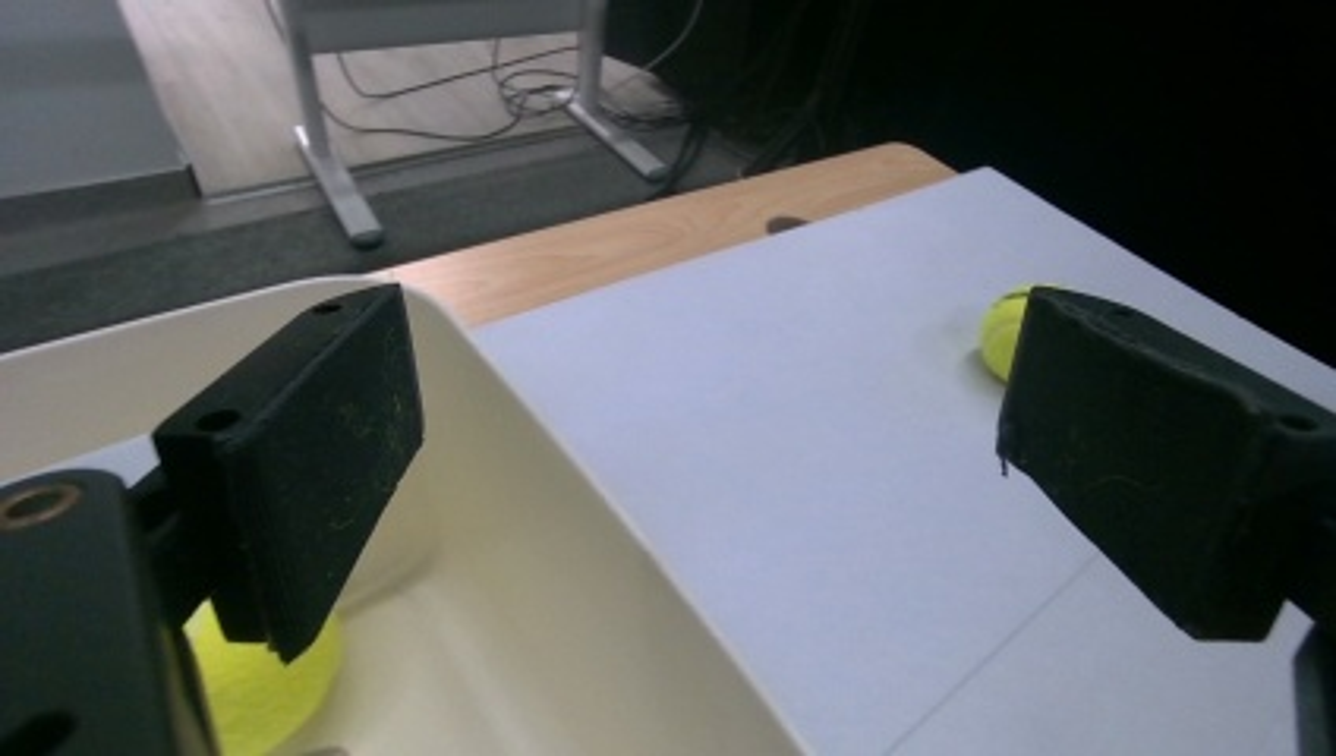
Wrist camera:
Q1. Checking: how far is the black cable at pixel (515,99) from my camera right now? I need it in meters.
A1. 2.141

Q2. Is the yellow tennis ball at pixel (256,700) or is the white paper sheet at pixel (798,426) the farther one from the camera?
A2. white paper sheet

